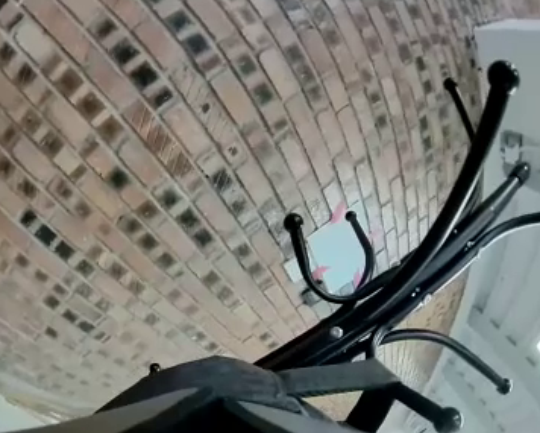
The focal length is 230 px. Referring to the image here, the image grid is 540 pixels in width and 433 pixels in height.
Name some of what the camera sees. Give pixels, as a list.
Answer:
- bag (231,386)

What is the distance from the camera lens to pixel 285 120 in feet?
1.82

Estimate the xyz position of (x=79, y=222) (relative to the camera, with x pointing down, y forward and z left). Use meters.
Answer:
(-0.011, 0.433, 0.443)

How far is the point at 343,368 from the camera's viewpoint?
0.497ft

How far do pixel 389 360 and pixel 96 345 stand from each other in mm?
1756

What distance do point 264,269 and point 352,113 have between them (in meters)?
0.50

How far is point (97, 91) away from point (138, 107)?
3.61 inches

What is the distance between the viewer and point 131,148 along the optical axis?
17.41 inches

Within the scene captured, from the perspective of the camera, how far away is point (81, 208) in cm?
42.7

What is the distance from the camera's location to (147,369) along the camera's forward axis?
65.0 cm

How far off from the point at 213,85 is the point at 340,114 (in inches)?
12.64

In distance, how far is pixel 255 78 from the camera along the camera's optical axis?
499 millimetres

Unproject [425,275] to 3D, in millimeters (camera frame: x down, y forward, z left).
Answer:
(53, 224, -168)

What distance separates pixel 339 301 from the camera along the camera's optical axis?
0.24m

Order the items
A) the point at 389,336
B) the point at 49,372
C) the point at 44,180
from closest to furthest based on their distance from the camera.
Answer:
the point at 389,336 < the point at 44,180 < the point at 49,372

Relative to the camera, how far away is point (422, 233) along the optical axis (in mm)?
907

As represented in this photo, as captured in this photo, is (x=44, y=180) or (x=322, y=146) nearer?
(x=44, y=180)

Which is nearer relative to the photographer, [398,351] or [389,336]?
[389,336]
